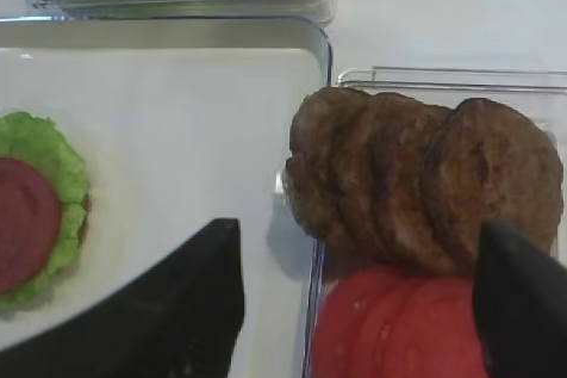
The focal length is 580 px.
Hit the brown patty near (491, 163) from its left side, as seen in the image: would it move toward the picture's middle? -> No
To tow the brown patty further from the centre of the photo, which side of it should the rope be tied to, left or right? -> Right
